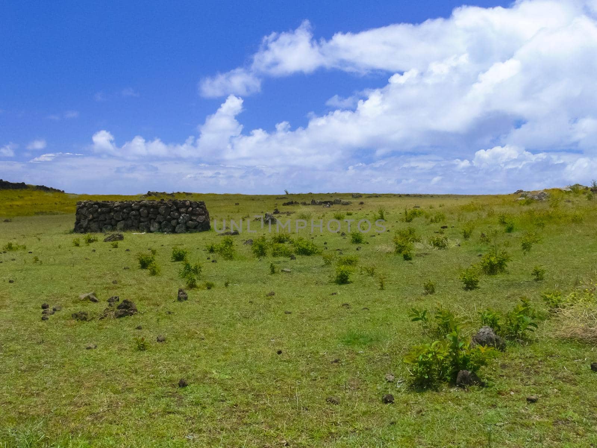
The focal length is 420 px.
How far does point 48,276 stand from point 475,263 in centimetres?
1236

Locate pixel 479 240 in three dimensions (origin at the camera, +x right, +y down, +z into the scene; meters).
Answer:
(6.85, 0.64, 15.76)

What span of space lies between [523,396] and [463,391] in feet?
1.91

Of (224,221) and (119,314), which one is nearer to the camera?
(119,314)

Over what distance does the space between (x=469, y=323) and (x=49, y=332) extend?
281 inches

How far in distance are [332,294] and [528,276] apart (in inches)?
201

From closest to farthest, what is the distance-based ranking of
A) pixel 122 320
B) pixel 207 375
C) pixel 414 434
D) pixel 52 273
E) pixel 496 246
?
pixel 414 434 < pixel 207 375 < pixel 122 320 < pixel 52 273 < pixel 496 246

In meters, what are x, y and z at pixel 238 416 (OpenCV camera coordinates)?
(-0.62, 2.00, 4.32)

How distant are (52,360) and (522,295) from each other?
28.3ft

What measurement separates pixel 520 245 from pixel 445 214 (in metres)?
10.5

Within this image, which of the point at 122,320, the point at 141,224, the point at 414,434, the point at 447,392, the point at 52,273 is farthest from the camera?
the point at 141,224

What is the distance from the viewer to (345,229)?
22.6 metres

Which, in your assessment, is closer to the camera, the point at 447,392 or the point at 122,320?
the point at 447,392

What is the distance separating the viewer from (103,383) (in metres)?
5.17

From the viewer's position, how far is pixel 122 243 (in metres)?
18.9

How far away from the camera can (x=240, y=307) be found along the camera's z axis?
870 cm

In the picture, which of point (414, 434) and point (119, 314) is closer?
point (414, 434)

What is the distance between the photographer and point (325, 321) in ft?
24.8

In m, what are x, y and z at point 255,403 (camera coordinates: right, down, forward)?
(-0.47, 1.98, 4.60)

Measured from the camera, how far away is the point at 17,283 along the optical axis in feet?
35.7

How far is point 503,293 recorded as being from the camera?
896 cm

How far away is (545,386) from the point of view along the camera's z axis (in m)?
4.50

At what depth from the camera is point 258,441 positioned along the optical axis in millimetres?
3836
